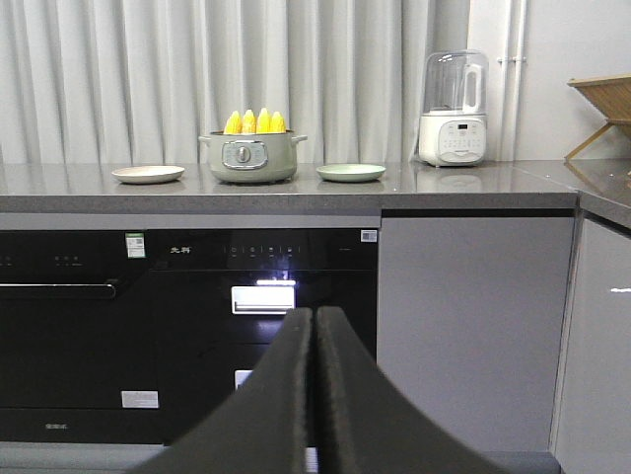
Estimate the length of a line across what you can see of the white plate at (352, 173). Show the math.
Actual size ≈ 17.5 cm
Edges: (318, 173), (383, 173)
Size in pixels = 383 − 318 = 65 px
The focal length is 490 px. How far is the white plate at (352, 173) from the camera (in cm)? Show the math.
Depth = focal length × actual size ÷ size in pixels = 490 × 17.5 ÷ 65 = 131.9 cm
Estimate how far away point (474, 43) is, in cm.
170.5
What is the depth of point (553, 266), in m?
1.21
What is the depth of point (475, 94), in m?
1.57
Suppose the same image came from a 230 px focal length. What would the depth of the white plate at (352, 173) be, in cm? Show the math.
Depth = focal length × actual size ÷ size in pixels = 230 × 17.5 ÷ 65 = 61.9 cm
